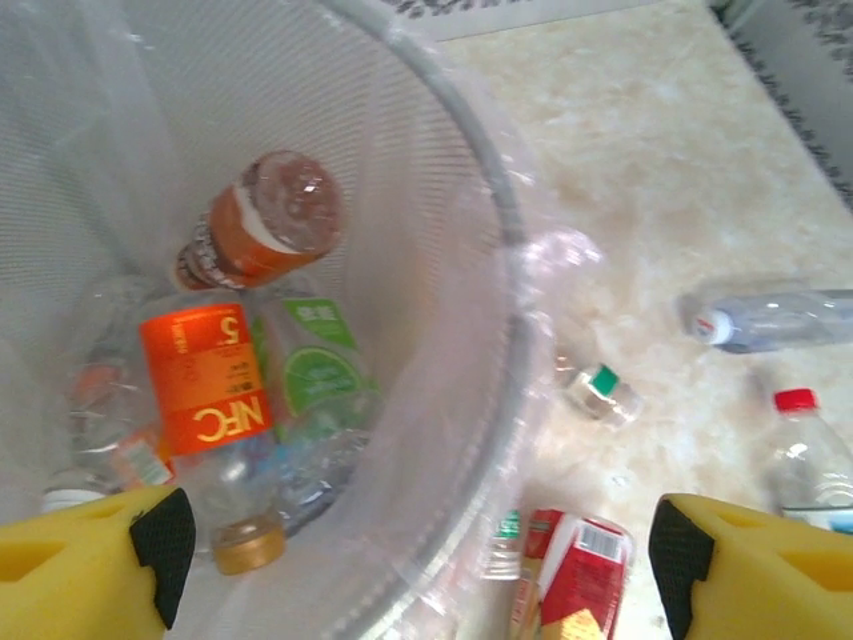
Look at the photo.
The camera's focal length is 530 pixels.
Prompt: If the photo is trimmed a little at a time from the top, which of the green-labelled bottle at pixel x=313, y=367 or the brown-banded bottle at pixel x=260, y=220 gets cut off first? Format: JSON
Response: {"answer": "the brown-banded bottle"}

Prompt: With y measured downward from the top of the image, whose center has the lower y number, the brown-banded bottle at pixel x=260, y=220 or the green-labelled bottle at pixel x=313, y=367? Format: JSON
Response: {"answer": "the brown-banded bottle"}

